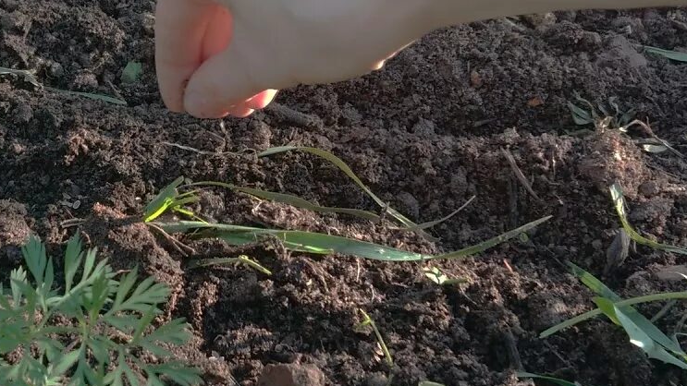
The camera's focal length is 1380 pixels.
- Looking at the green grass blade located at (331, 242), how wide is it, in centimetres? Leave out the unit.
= 0.8
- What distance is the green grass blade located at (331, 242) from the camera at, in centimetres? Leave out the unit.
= 64.2
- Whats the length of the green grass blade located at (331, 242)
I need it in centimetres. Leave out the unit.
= 18.0
